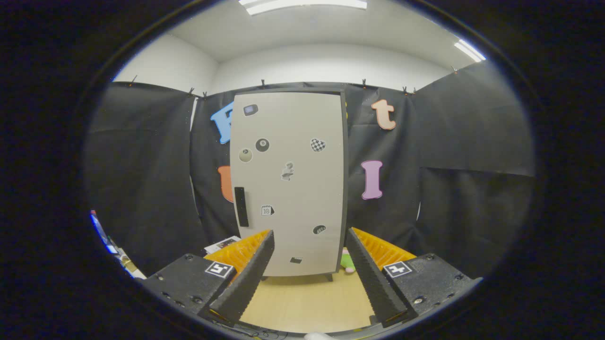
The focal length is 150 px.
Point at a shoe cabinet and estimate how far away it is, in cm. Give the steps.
Pixel: (290, 181)
Opposite edges: (231, 182), (344, 184)
Span in the image = √((344 − 231)² + (184 − 182)²) = 113 px
True span ≈ 37.7 cm
Distance from the camera = focal length × true span ÷ span in the image = 150 × 37.7 ÷ 113 = 50.0 cm
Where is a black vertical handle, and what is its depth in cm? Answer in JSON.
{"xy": [241, 207], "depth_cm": 47.4}
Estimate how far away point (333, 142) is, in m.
0.480
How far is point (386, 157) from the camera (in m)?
1.071
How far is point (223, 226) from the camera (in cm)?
112.1
